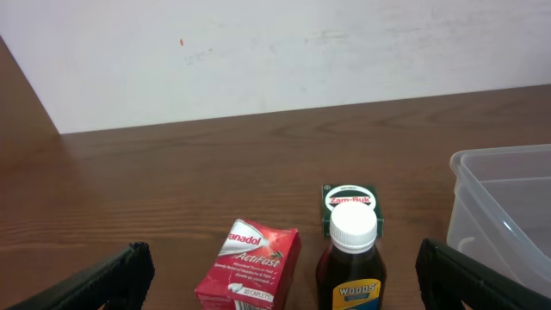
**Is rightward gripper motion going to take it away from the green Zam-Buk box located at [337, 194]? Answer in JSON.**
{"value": false}

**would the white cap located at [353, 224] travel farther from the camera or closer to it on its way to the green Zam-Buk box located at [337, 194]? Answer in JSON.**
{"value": "farther"}

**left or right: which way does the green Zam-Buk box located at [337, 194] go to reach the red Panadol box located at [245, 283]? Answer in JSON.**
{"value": "left"}

